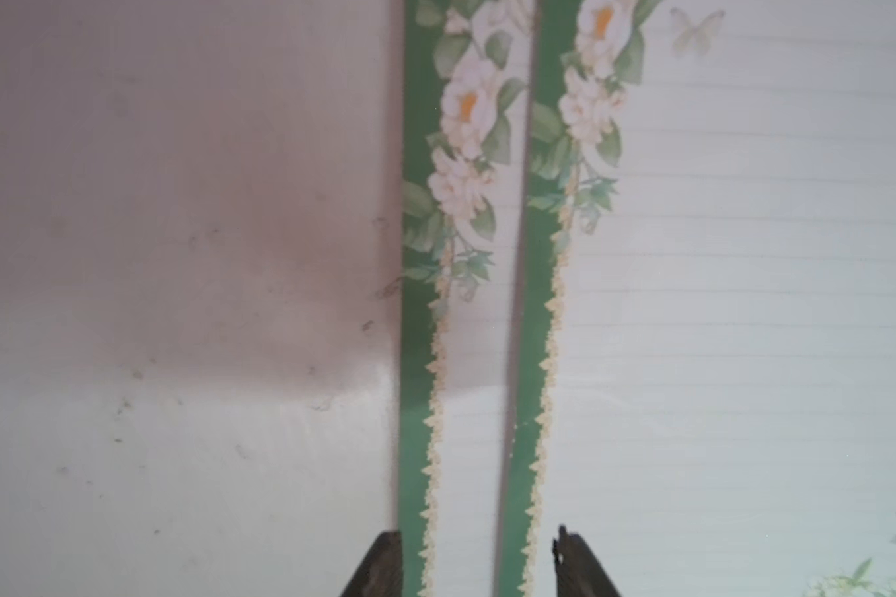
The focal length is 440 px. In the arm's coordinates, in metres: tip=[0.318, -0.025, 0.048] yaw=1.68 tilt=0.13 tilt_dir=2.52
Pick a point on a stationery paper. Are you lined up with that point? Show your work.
Stationery paper: pixel (815, 361)
Where the gripper would land: (465, 442)
Offset right in the image ≈ 0.104 m
Offset up in the image ≈ 0.020 m
Image right, in the arm's axes = (cos(yaw), sin(yaw)) = (cos(1.68), sin(1.68)) = (-0.109, 0.994)
Image up, in the arm's axes = (-sin(yaw), cos(yaw)) = (-0.994, -0.109)
Move = offset right · image right + offset up · image up = 0.104 · (-0.109, 0.994) + 0.020 · (-0.994, -0.109) = (-0.031, 0.101) m
New position = tip + move = (0.318, -0.025) + (-0.031, 0.101) = (0.287, 0.076) m
Distance to move = √((-0.031)² + 0.101²) = 0.106 m
Lined up (within 0.02 m)? 0.106 ≥ 0.02, so no
